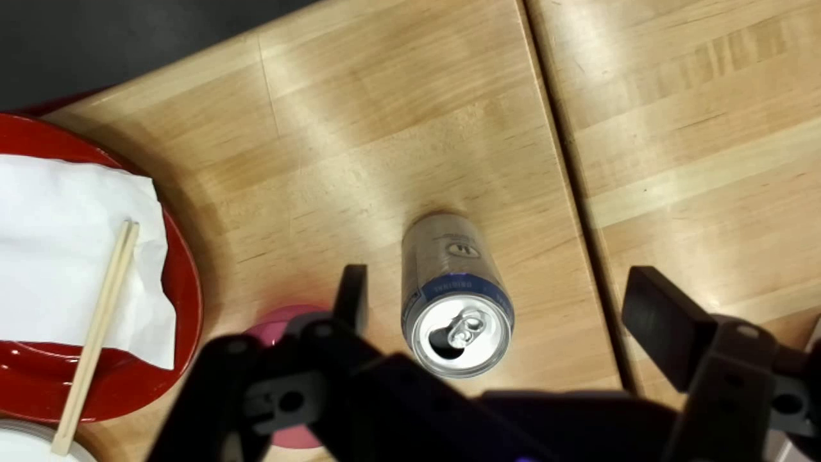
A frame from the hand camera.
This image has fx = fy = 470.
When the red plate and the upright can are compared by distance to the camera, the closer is the upright can.
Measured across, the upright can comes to 62 millimeters.
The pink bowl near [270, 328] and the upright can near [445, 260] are 181 millimeters apart.
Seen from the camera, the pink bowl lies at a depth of 382 millimeters.
